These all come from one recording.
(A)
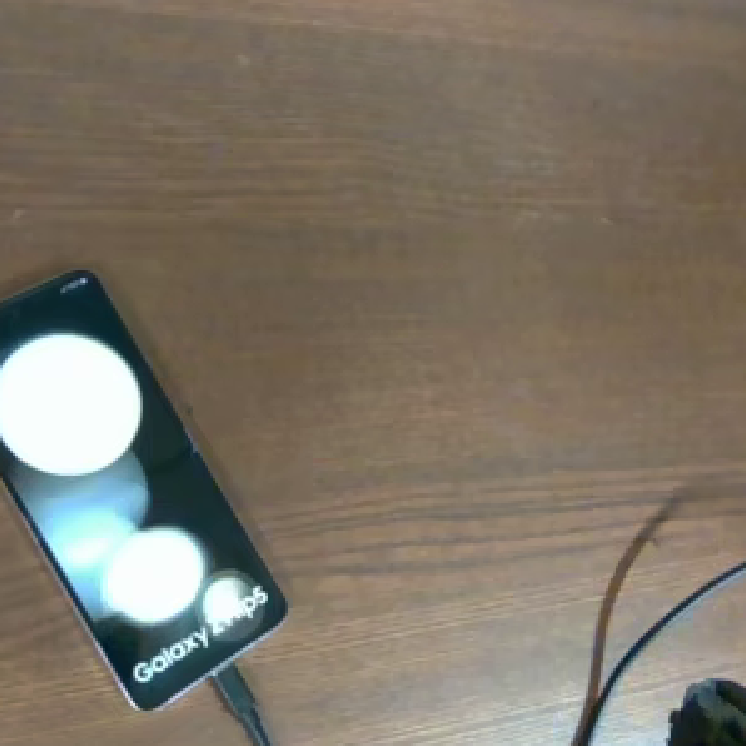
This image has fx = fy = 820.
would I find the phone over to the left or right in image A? left
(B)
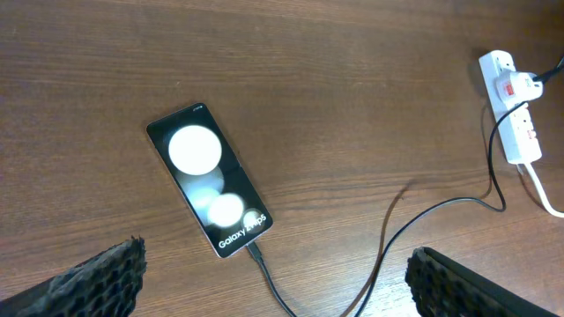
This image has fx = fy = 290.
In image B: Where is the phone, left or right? left
